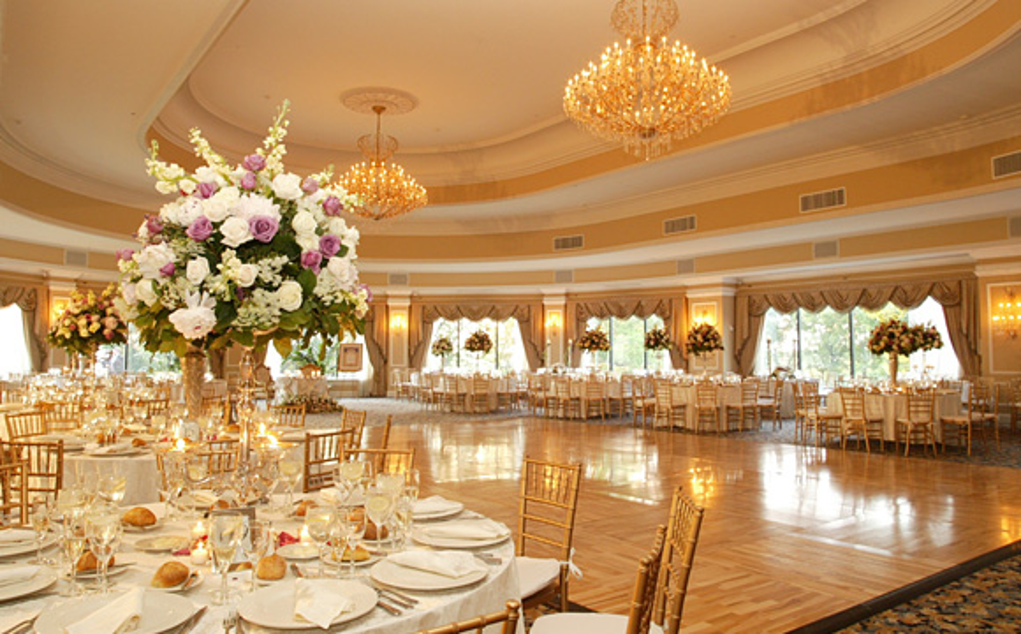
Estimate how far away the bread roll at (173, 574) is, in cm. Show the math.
Opposite edges: (153, 575), (190, 575)
Real span ≈ 10.3 cm
Apparent span = 190 − 153 = 37 px
Focal length ≈ 700 px
Distance from the camera = focal length × real span / apparent span = 700 × 10.3 / 37 = 194.9 cm
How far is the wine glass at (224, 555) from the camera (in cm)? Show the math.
Opposite edges: (225, 510), (225, 605)
Real span ≈ 24.0 cm
Apparent span = 605 − 510 = 95 px
Distance from the camera = focal length × real span / apparent span = 700 × 24.0 / 95 = 176.8 cm
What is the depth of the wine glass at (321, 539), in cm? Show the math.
Opposite edges: (327, 506), (319, 573)
Real span ≈ 19.8 cm
Apparent span = √((327 − 319)² + (573 − 506)²) = 67 px
Distance from the camera = focal length × real span / apparent span = 700 × 19.8 / 67 = 206.9 cm
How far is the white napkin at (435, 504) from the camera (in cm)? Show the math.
Opposite edges: (414, 505), (463, 504)
Real span ≈ 20.3 cm
Apparent span = √((463 − 414)² + (505 − 504)²) = 49 px
Distance from the camera = focal length × real span / apparent span = 700 × 20.3 / 49 = 290.0 cm
